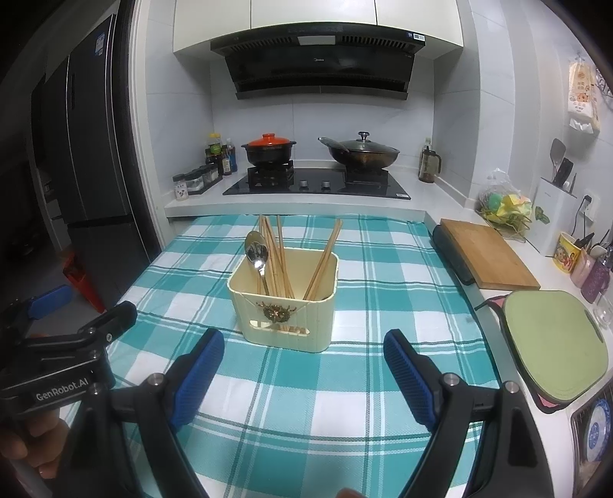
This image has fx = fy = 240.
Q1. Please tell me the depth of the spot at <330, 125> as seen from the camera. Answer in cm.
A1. It's roughly 109.6 centimeters from the lens.

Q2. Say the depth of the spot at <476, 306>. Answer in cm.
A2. Maybe 39.4 centimeters.

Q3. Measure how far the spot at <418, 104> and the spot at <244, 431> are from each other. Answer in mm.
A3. About 1464 millimeters.

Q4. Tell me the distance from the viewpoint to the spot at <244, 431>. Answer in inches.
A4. About 10.3 inches.

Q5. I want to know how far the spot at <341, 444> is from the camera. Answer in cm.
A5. 24.5 centimeters.

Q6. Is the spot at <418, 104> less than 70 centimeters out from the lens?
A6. Nope

